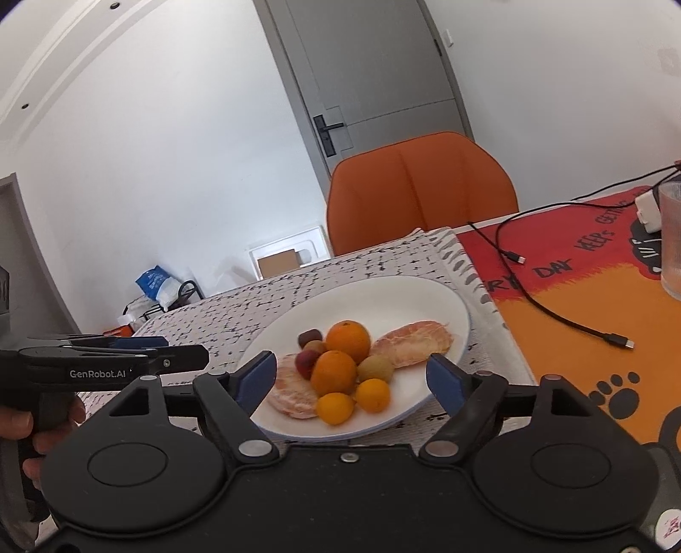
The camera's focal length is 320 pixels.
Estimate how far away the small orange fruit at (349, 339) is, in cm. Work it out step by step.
True size ≈ 3.8 cm
Edge pixels: (330, 329), (369, 349)
Size in pixels = √((369 - 330)² + (349 - 329)²) = 44 px
Distance from the camera = focal length · true size / size in pixels = 320 · 3.8 / 44 = 27.6 cm
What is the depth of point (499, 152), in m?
1.27
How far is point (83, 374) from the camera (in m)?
0.13
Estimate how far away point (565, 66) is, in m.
0.55
